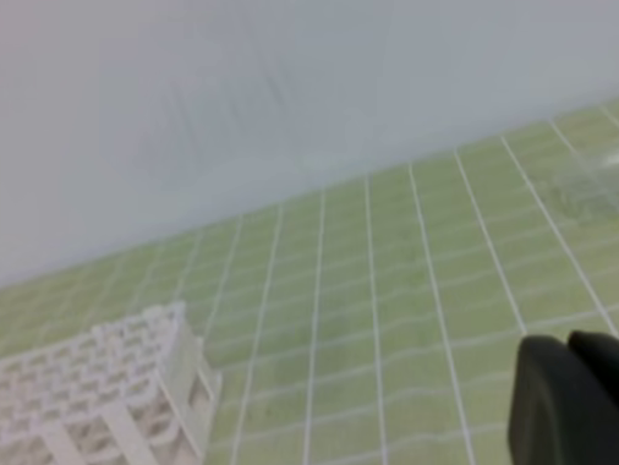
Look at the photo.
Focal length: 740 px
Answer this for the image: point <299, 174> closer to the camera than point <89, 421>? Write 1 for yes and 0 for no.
0
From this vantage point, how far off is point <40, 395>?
46.5 cm.
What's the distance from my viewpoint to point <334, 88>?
76.7 cm.
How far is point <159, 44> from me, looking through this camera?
75.4 cm.
